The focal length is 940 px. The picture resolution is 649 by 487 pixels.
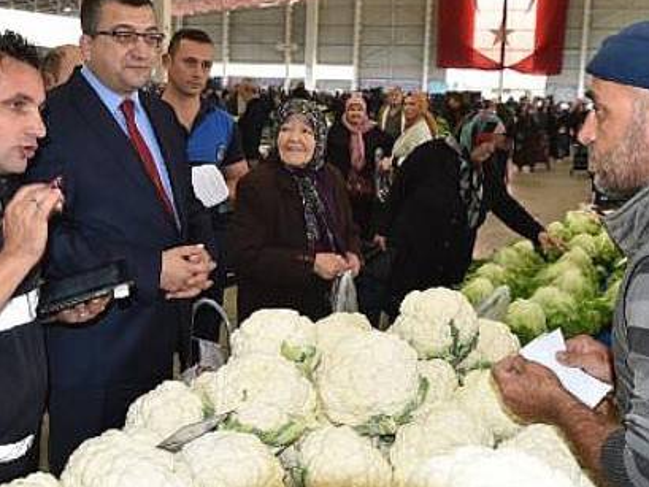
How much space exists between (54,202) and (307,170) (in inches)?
66.7

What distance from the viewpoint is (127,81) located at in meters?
2.63

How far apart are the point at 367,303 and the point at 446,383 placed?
2739 millimetres

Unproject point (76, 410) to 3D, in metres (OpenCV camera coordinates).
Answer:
(-0.66, 0.44, 2.50)

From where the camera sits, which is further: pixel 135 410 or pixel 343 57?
pixel 343 57

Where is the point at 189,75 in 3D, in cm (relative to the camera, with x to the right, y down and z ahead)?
(-57, -71, 400)

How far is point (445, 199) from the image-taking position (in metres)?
4.79

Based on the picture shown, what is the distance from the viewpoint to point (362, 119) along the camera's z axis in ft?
23.1

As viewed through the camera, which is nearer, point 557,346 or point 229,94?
point 557,346

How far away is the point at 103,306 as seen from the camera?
2.16 metres

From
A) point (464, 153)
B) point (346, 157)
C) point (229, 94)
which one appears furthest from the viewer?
point (229, 94)

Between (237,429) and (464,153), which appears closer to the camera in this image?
(237,429)

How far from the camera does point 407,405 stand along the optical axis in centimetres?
175

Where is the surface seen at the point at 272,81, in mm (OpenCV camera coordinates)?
(-1913, -5909, 34547)

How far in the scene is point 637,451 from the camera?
1.25m

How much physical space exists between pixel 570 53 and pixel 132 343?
29759 mm

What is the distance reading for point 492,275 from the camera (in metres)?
3.63

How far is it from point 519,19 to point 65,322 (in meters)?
27.6

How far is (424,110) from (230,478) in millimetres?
5503

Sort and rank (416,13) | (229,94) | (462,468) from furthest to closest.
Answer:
1. (416,13)
2. (229,94)
3. (462,468)

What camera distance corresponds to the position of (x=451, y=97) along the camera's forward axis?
9581 mm

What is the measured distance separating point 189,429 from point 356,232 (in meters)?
2.28

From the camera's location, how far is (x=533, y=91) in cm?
3219
